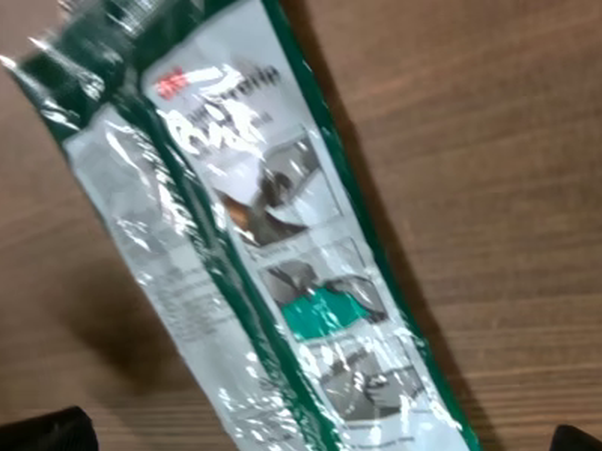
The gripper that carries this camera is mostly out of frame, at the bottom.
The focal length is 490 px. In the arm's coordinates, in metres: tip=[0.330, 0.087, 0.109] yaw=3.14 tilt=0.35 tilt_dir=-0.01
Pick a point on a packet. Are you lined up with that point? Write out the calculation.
Packet: pixel (167, 84)
Spot straight below the gripper: (425, 238)
Offset right in the image: about -0.107 m
Offset up in the image: about 0.058 m
Image right, in the arm's axes = (cos(yaw), sin(yaw)) = (cos(3.14), sin(3.14)) = (-1.000, 0.002)
Image up, in the arm's axes = (-sin(yaw), cos(yaw)) = (-0.002, -1.000)
Move = offset right * image right + offset up * image up = -0.107 * (-1.000, 0.002) + 0.058 * (-0.002, -1.000) = (0.107, -0.058) m
Goal = tip + move = (0.330, 0.087) + (0.107, -0.058) = (0.437, 0.029) m
Length of the move = sqrt(0.107^2 + (-0.058)^2) = 0.122 m
Lined up (within 0.02 m)? 0.122 >= 0.02, so no
